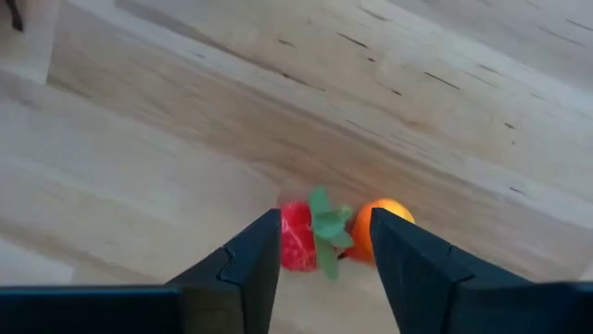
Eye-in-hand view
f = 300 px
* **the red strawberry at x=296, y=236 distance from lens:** 5.2 inches
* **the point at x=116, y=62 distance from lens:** 5.3 inches
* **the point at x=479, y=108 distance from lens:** 5.5 inches
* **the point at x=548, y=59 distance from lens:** 5.3 inches
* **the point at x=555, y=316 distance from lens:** 1.5 inches
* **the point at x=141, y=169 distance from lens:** 5.7 inches
